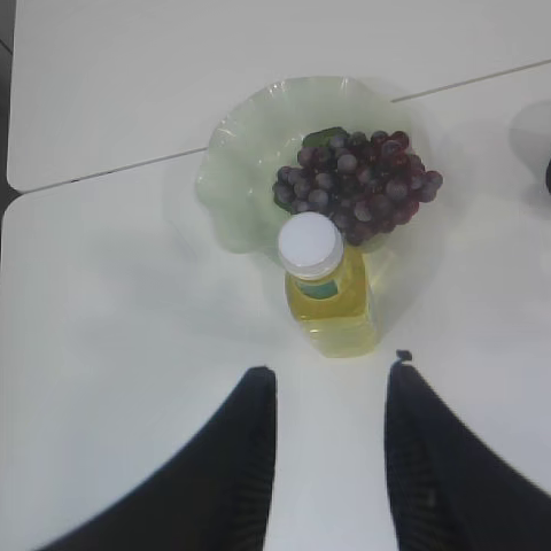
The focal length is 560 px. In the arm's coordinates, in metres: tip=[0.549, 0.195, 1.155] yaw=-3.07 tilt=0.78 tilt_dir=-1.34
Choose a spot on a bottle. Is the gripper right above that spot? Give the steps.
Bottle: at (327, 289)
Going straight down, the gripper lands at: (394, 482)
Error right in the image ≈ -0.036 m
Error up in the image ≈ 0.117 m
Image right, in the arm's axes = (cos(yaw), sin(yaw)) = (cos(-3.07), sin(-3.07)) = (-0.997, -0.072)
Image up, in the arm's axes = (-sin(yaw), cos(yaw)) = (0.072, -0.997)
Move = error right × image right + error up × image up = -0.036 × (-0.997, -0.072) + 0.117 × (0.072, -0.997) = (0.044, -0.114) m
Target = tip + move = (0.549, 0.195) + (0.044, -0.114) = (0.593, 0.081) m
Distance to move = √(0.044² + (-0.114)²) = 0.122 m
Lined up (within 0.02 m)? 0.122 ≥ 0.02, so no
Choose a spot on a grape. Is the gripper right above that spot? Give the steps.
Grape: at (348, 161)
Going straight down, the gripper lands at: (394, 482)
Error right in the image ≈ -0.028 m
Error up in the image ≈ 0.269 m
Image right, in the arm's axes = (cos(yaw), sin(yaw)) = (cos(-3.07), sin(-3.07)) = (-0.997, -0.072)
Image up, in the arm's axes = (-sin(yaw), cos(yaw)) = (0.072, -0.997)
Move = error right × image right + error up × image up = -0.028 × (-0.997, -0.072) + 0.269 × (0.072, -0.997) = (0.047, -0.266) m
Target = tip + move = (0.549, 0.195) + (0.047, -0.266) = (0.596, -0.071) m
Distance to move = √(0.047² + (-0.266)²) = 0.270 m
Lined up (within 0.02 m)? 0.270 ≥ 0.02, so no
